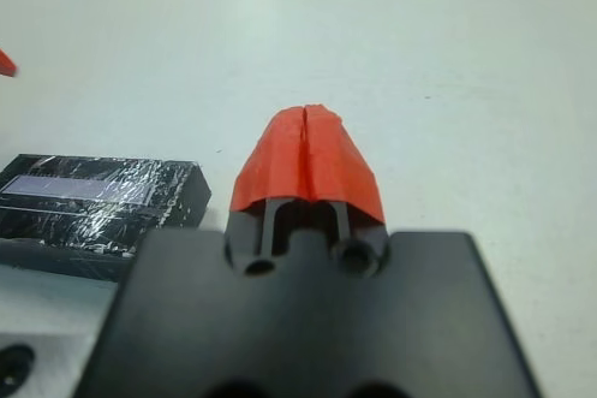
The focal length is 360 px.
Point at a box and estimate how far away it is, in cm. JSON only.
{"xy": [72, 215], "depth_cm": 16.1}
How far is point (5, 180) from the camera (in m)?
0.181
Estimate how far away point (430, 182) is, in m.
0.197
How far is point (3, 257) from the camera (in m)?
0.169
